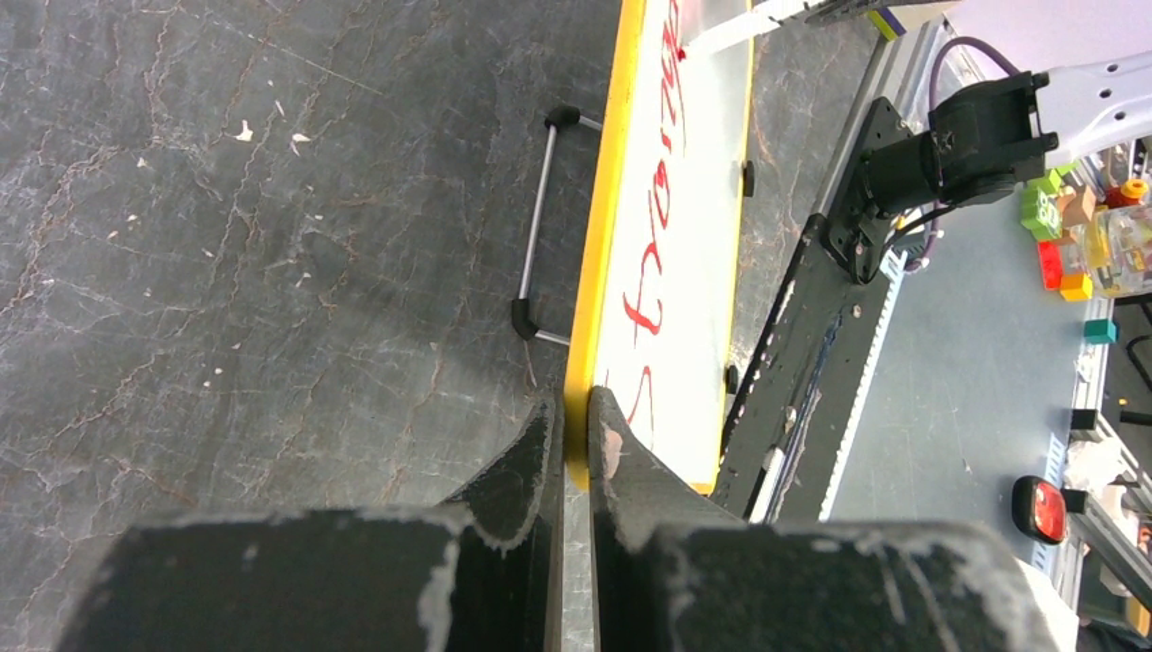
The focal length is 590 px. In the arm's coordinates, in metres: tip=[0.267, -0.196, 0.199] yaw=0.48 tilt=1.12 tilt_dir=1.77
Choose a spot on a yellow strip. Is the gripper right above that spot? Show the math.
Yellow strip: at (617, 114)
Where the gripper would land: (405, 415)
Offset right in the picture: about 0.008 m
Offset up in the picture: about 0.077 m
Picture right, in the arm's axes = (cos(yaw), sin(yaw)) = (cos(0.48), sin(0.48)) = (0.887, 0.462)
Picture up, in the arm's axes = (-sin(yaw), cos(yaw)) = (-0.462, 0.887)
Move = offset right * picture right + offset up * picture up = 0.008 * (0.887, 0.462) + 0.077 * (-0.462, 0.887) = (-0.028, 0.072) m
Target = tip + move = (0.267, -0.196) + (-0.028, 0.072) = (0.239, -0.124) m
Length of the move = sqrt((-0.028)^2 + 0.072^2) = 0.077 m
Lined up (within 0.02 m)? 0.077 >= 0.02, so no
